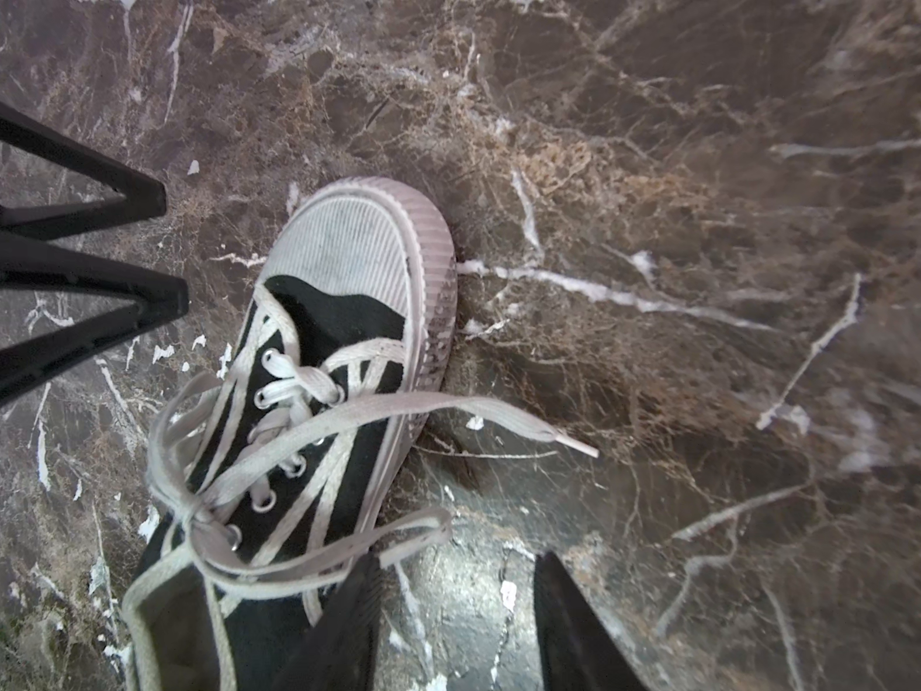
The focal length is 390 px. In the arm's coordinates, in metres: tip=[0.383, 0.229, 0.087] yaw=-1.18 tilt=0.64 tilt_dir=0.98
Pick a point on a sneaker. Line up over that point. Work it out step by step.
Sneaker: pixel (273, 466)
Spot straight below the gripper: (521, 490)
Offset right in the picture ≈ -0.079 m
Offset up in the picture ≈ 0.014 m
Picture right, in the arm's axes = (cos(yaw), sin(yaw)) = (cos(-1.18), sin(-1.18)) = (0.381, -0.925)
Picture up, in the arm's axes = (-sin(yaw), cos(yaw)) = (0.925, 0.381)
Move = offset right × picture right + offset up × picture up = -0.079 × (0.381, -0.925) + 0.014 × (0.925, 0.381) = (-0.017, 0.078) m
Target = tip + move = (0.383, 0.229) + (-0.017, 0.078) = (0.366, 0.307) m
Distance to move = √((-0.017)² + 0.078²) = 0.080 m
Lined up before moving (within 0.02 m)? 0.080 ≥ 0.02, so no
